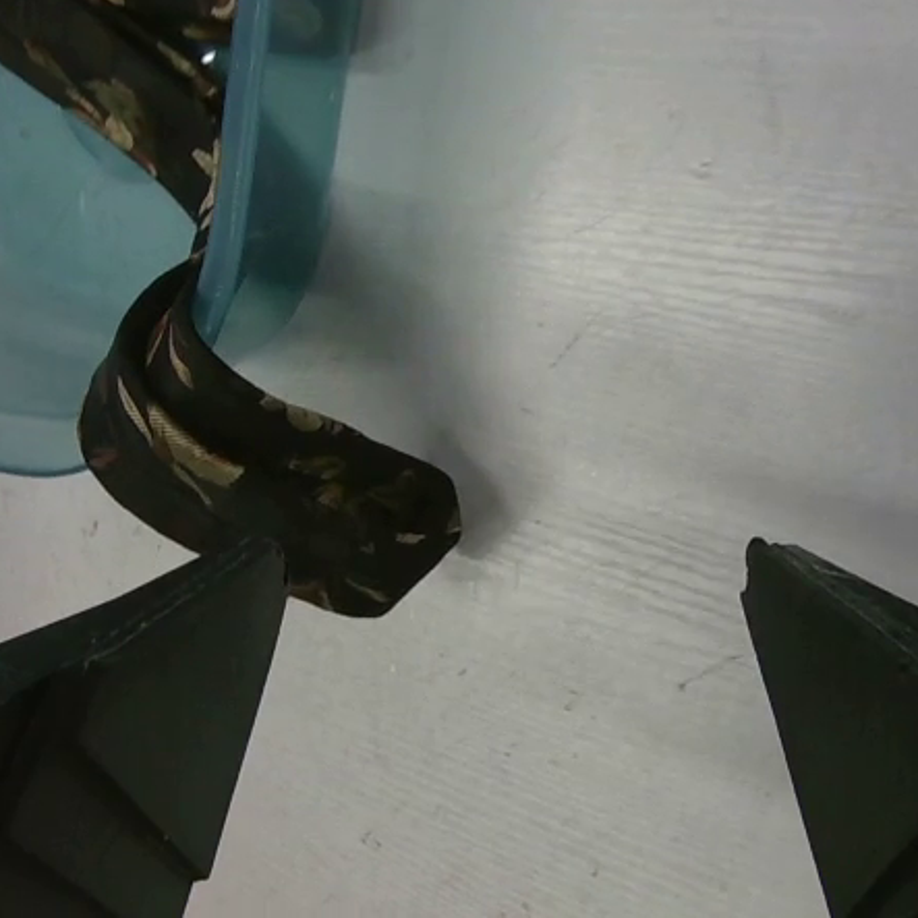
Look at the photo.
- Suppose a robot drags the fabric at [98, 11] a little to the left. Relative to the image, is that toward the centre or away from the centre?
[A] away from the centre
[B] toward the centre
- [A] away from the centre
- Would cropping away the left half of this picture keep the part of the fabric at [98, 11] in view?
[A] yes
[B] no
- [B] no
